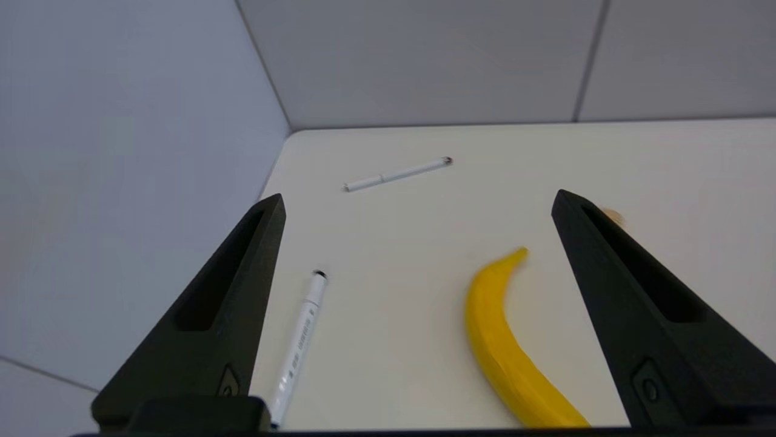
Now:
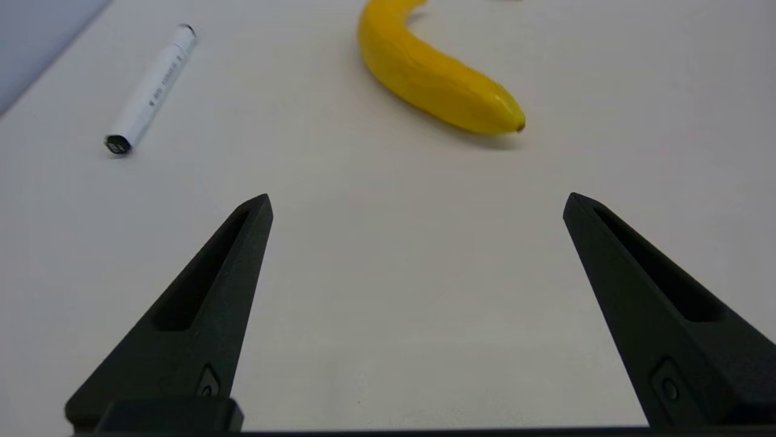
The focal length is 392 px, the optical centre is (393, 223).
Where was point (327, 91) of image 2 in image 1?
[434, 376]
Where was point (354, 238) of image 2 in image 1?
out of view
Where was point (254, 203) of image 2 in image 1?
on the gripper
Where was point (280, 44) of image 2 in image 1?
[392, 297]
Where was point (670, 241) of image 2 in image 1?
out of view
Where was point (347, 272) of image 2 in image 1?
out of view
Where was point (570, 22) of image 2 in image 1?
hidden
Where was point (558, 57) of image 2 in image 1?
hidden
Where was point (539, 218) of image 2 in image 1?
out of view
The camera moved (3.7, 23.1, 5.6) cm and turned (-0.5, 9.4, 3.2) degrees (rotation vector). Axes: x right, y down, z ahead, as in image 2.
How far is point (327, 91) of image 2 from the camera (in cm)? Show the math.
Same point in image 1: (434, 376)
Lens distortion: small
Corrected for the turn = (434, 376) rotated by (0.5, -9.4, -3.2) degrees = (378, 371)
Shift in y = 371 − 91 = 280 px
Pixels from centre = 371 − 223 = 148 px
Depth = (focal length × move down − pixels from centre × move ahead) ÷ shift = (392 × 23.1 − 148 × 5.6) ÷ 280 = (9055.2 − 828.8) ÷ 280 = 8226.4 ÷ 280 = 29.4 cm
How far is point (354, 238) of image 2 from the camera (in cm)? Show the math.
Same point in image 1: out of view, so can't triangulate
Estimated depth ≈ 20.8 cm
